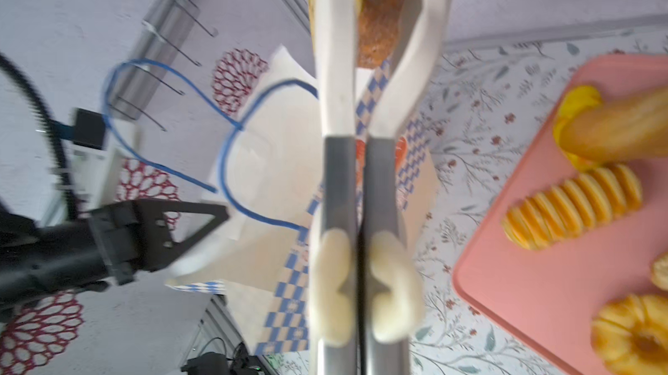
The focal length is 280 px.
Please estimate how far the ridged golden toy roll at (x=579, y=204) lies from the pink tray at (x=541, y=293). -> ~4.3 inches
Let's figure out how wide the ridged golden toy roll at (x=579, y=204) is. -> ~2.4 inches
